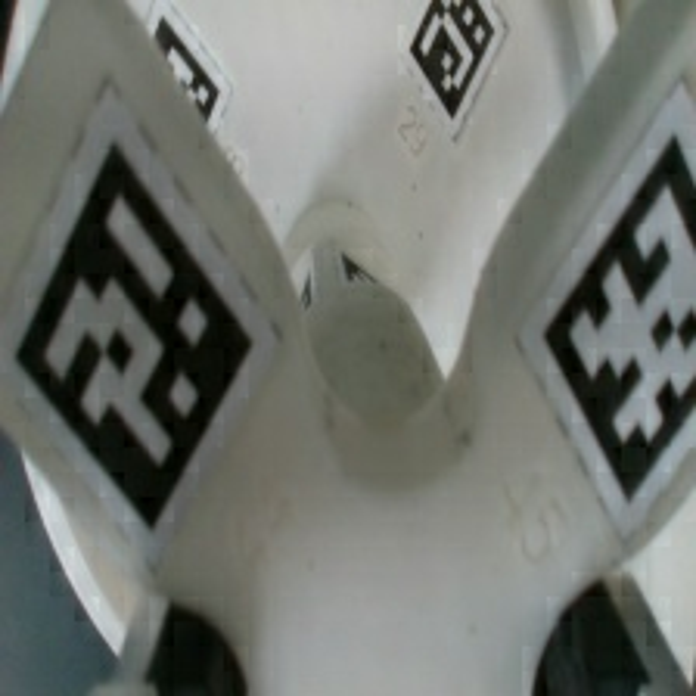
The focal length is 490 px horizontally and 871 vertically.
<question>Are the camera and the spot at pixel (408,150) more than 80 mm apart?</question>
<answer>yep</answer>
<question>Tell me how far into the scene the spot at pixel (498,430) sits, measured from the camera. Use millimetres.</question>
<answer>~64 mm</answer>
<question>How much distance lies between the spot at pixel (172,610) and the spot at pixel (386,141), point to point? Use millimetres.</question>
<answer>~120 mm</answer>
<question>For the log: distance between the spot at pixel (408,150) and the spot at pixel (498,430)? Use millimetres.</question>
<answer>~111 mm</answer>
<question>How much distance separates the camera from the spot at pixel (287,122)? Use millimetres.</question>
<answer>~160 mm</answer>
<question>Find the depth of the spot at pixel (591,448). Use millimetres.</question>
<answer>~64 mm</answer>
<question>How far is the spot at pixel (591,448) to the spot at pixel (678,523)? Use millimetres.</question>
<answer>~152 mm</answer>
